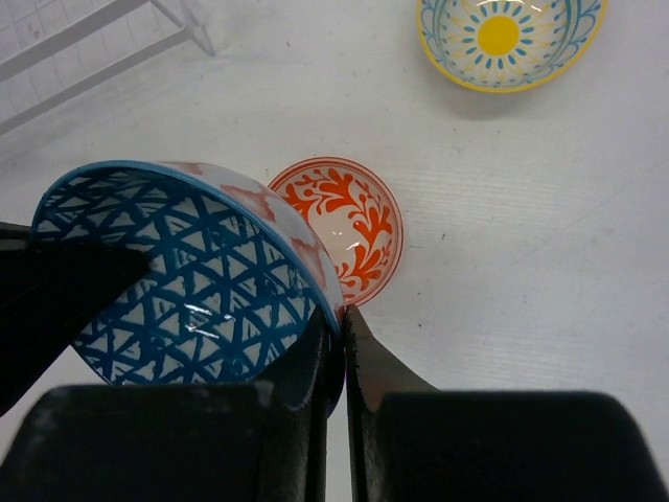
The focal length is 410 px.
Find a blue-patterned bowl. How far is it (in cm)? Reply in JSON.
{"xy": [493, 46], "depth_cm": 31.5}
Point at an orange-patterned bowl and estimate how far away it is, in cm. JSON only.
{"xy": [342, 199], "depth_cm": 33.4}
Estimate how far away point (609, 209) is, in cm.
31.4
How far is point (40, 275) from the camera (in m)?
0.131
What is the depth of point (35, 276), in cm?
12.9
